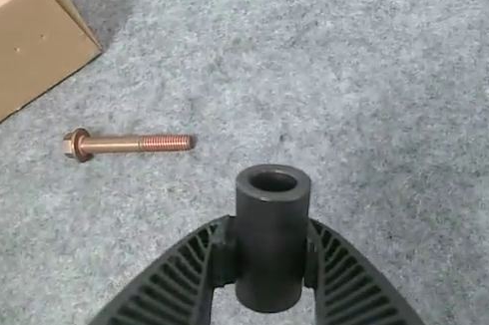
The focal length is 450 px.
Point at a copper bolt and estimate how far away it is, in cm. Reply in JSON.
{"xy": [80, 146], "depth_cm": 26.7}
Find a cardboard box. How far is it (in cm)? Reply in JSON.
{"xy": [29, 39], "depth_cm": 26.9}
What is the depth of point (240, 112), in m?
0.276
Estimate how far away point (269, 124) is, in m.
0.269
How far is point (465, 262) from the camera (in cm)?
22.2
